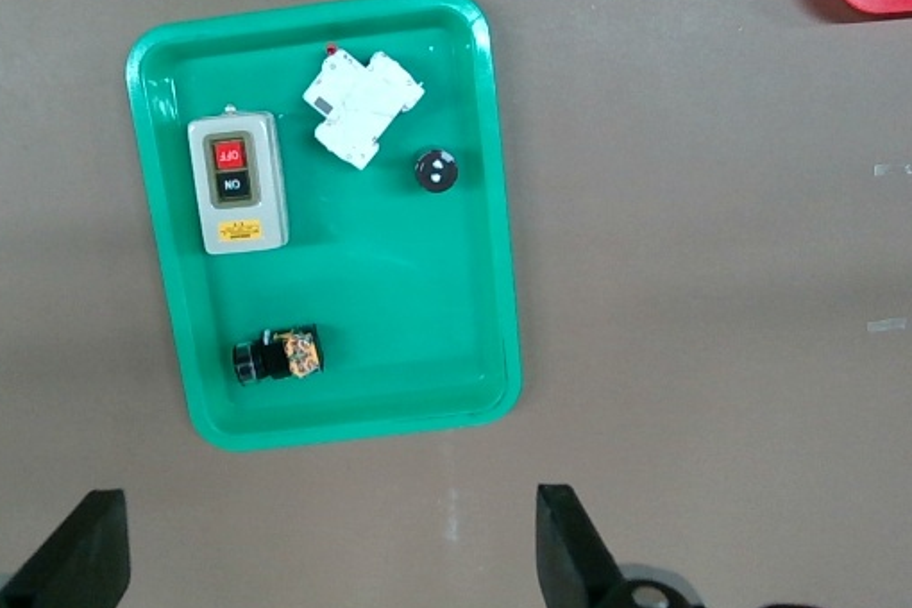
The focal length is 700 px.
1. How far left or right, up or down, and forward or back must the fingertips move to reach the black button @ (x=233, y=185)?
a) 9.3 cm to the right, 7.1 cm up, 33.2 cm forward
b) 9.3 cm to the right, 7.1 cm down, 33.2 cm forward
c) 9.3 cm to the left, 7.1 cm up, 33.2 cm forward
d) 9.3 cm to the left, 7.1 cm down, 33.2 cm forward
c) 9.3 cm to the left, 7.1 cm up, 33.2 cm forward
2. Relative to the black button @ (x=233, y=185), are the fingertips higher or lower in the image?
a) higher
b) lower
b) lower
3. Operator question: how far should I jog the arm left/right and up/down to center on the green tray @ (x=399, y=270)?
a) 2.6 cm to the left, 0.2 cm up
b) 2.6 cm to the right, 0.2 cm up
b) 2.6 cm to the right, 0.2 cm up
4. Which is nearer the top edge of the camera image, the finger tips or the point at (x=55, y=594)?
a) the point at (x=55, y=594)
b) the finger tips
b) the finger tips
